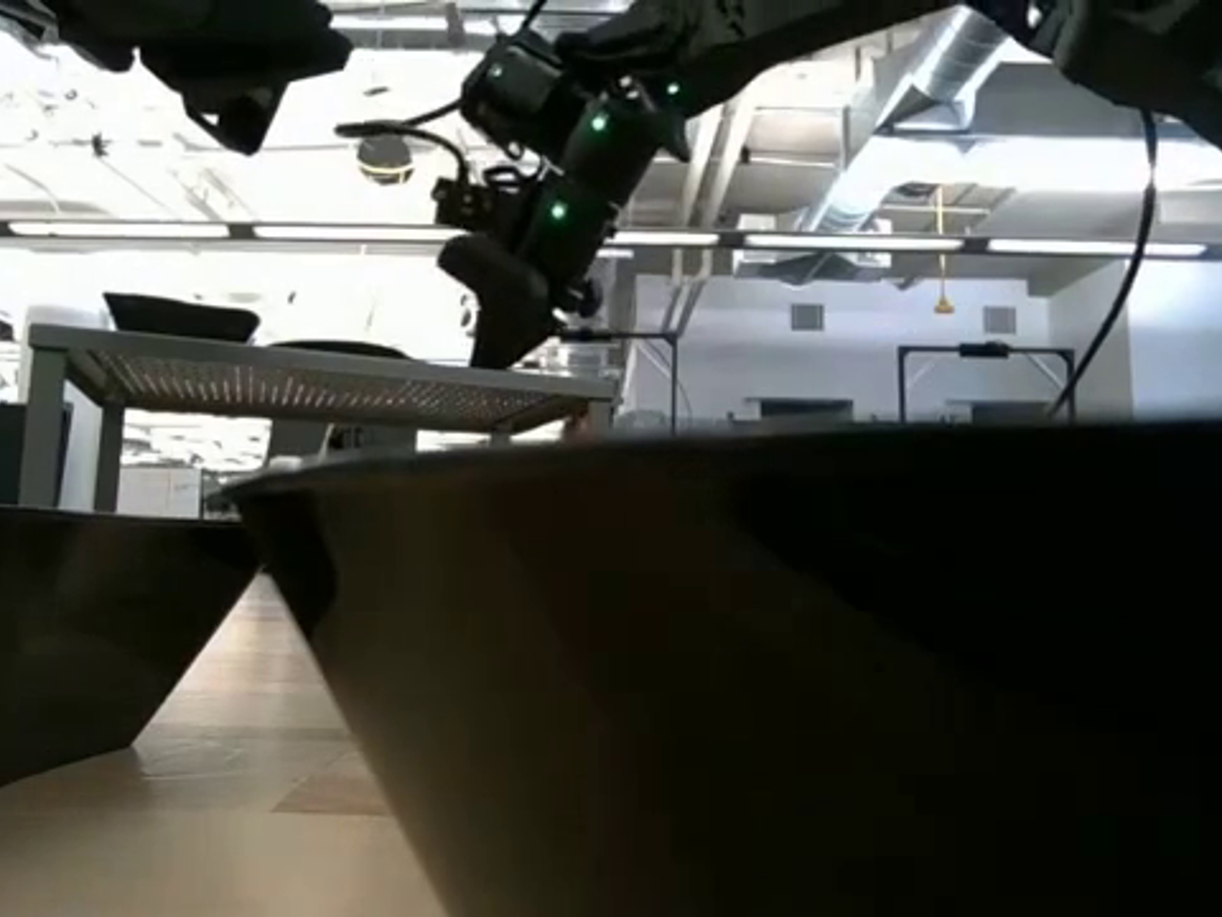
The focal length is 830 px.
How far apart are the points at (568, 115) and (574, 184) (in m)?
0.061
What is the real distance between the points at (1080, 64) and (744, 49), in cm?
18.7
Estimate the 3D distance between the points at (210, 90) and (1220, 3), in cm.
47.1
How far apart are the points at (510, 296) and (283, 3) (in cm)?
21.7
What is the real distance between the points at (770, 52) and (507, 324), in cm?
23.7
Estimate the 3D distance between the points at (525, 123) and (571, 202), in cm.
6.4
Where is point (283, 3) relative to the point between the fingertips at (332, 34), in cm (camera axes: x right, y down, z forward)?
-1.2, -0.4, -1.3
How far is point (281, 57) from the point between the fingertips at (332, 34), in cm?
2.5
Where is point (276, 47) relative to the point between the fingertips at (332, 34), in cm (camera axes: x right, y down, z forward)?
-2.4, -0.2, 1.3
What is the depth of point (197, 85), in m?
0.318
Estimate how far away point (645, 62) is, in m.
0.504
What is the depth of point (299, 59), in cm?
29.9
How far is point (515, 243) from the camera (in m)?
0.543
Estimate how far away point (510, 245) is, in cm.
54.4
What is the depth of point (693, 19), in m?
0.496
